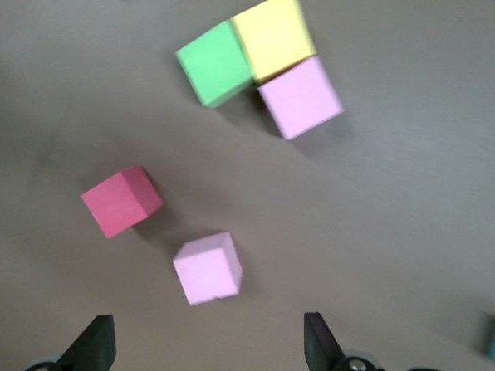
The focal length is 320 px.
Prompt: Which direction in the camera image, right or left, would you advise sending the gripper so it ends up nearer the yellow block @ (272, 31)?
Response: right

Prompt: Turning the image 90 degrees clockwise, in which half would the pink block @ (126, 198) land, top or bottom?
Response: top

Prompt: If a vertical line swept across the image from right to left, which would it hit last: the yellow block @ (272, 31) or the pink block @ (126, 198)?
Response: the pink block

